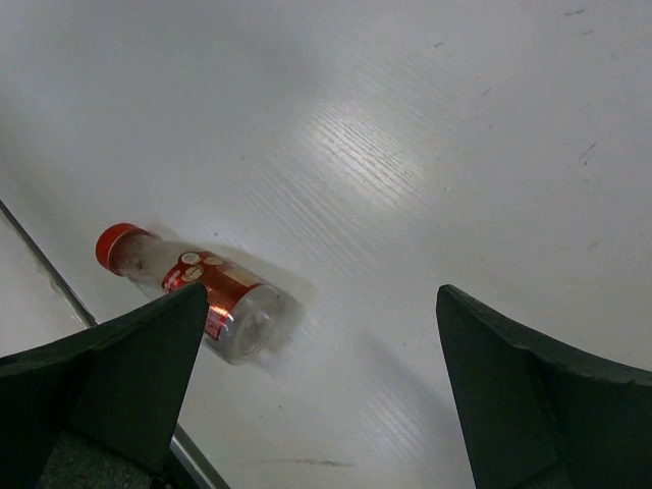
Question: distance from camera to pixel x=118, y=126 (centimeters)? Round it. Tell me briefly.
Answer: Looks like 35 centimetres.

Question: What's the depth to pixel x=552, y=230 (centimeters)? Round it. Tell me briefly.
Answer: About 24 centimetres.

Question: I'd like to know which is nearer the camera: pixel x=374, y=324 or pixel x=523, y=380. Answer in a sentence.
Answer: That would be pixel x=523, y=380.

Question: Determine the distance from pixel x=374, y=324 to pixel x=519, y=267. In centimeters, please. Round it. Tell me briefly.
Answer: About 10 centimetres.

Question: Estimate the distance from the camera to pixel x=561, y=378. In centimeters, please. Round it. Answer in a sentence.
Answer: The camera is 7 centimetres from pixel x=561, y=378.

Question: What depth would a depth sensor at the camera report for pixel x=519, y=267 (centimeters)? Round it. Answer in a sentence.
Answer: The camera is 24 centimetres from pixel x=519, y=267.

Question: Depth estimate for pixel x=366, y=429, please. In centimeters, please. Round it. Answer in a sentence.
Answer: I'd say 27 centimetres.

